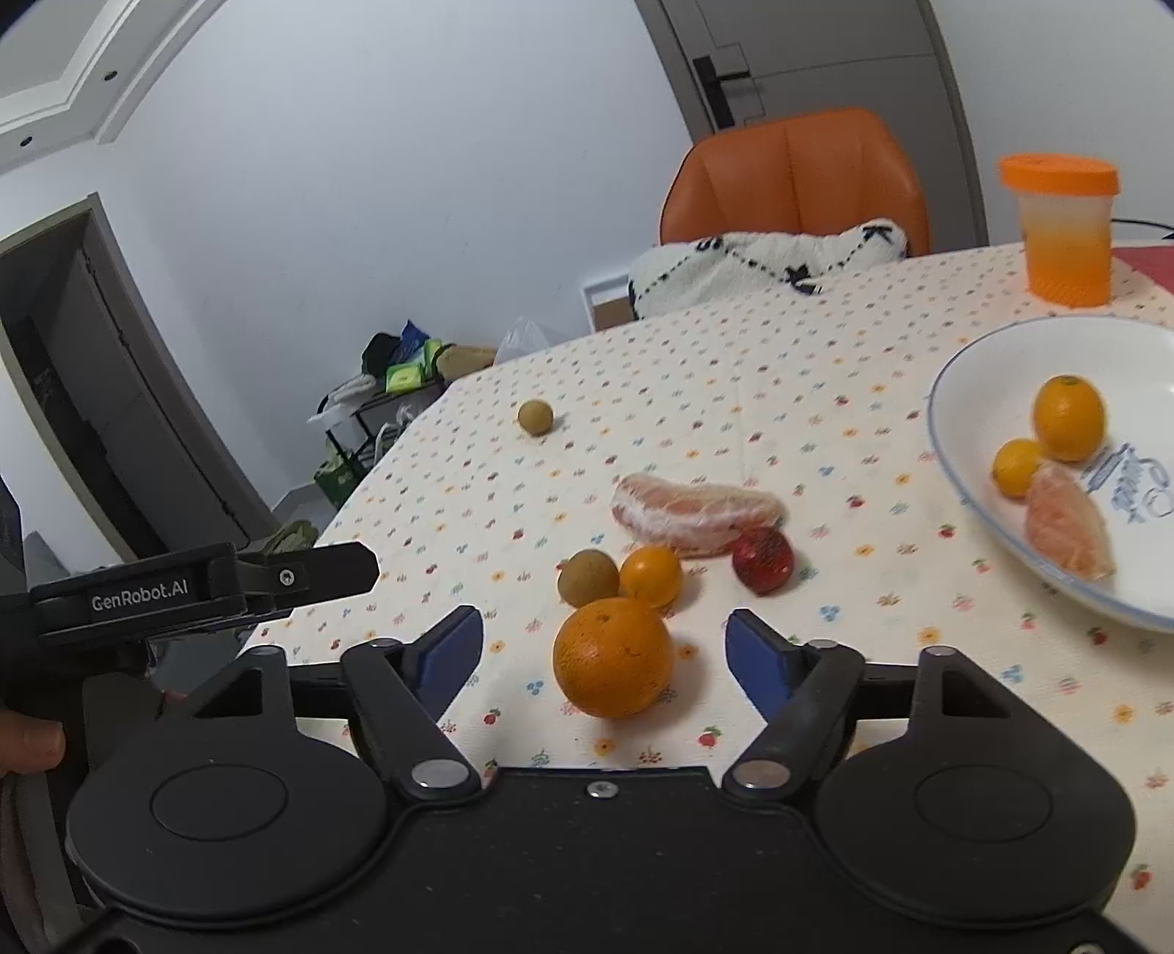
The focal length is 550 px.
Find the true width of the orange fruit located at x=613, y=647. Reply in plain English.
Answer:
It measures about 0.040 metres.
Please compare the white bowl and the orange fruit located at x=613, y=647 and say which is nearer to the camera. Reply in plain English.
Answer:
The orange fruit, by the look of it.
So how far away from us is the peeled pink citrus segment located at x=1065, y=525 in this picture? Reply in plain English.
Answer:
Around 0.122 metres.
